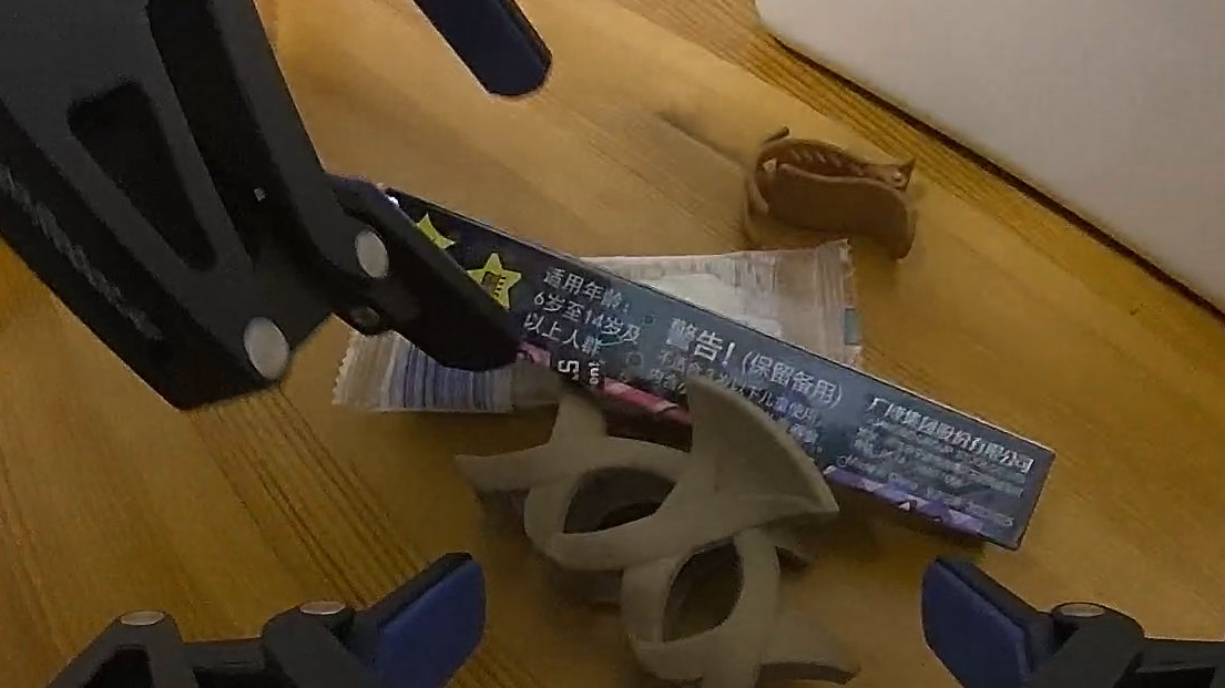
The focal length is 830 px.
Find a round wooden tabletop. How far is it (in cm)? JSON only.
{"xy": [110, 483], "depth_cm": 17.7}
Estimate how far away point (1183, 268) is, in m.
0.234
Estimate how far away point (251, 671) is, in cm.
7.6
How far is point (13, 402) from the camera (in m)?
0.185
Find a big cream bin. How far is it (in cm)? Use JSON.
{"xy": [1106, 39], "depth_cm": 19.7}
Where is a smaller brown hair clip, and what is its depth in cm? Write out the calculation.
Position in the image: (828, 193)
Edges: (747, 184), (912, 199)
Apparent size = sqrt((912 - 747)^2 + (199 - 184)^2) = 166 px
True size: about 4.9 cm
Depth = focal length * true size / apparent size = 830 * 4.9 / 166 = 24.5 cm
